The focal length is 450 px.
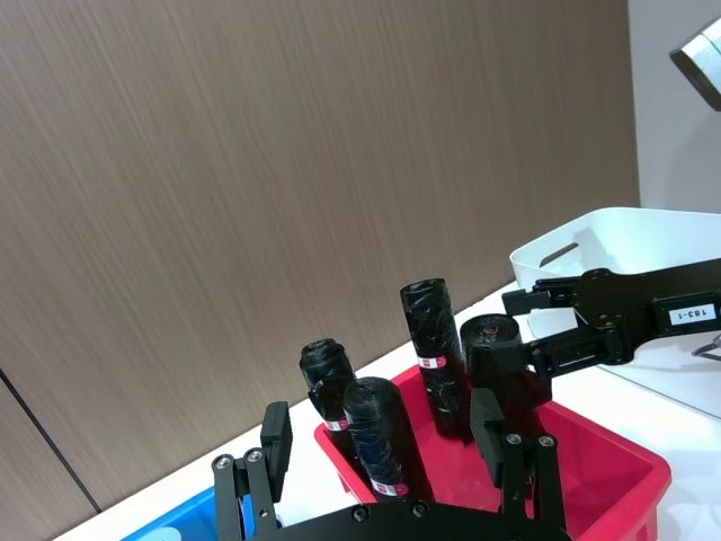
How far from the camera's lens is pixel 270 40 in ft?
1.644

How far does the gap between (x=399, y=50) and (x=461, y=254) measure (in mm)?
301

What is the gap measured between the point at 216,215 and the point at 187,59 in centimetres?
16.8

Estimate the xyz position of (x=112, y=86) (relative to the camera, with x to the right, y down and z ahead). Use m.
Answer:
(-0.251, -0.178, 0.441)

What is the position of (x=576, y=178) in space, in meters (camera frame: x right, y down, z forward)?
(0.369, -0.147, 0.761)

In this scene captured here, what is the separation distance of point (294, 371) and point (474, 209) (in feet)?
1.167

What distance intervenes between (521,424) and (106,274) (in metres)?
0.427

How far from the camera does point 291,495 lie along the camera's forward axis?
45.3cm

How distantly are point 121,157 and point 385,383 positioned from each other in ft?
1.184

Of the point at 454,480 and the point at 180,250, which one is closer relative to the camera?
the point at 454,480

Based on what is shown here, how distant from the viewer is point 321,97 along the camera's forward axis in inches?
21.22

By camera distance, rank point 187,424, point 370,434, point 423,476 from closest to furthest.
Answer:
point 370,434
point 423,476
point 187,424

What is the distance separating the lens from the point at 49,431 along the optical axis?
0.466m

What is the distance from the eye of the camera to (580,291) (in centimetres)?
29.7

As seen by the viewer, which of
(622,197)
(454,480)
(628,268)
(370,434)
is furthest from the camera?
(622,197)

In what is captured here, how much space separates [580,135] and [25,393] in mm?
850

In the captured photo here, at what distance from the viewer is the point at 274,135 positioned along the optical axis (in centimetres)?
52.2

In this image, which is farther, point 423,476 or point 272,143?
point 272,143

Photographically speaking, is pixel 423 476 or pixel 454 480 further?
pixel 454 480

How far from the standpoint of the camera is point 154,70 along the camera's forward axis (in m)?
0.455

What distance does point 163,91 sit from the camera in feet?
1.518

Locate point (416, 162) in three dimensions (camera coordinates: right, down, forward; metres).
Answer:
(0.075, -0.140, 0.615)

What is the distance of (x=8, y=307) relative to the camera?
43.2 cm
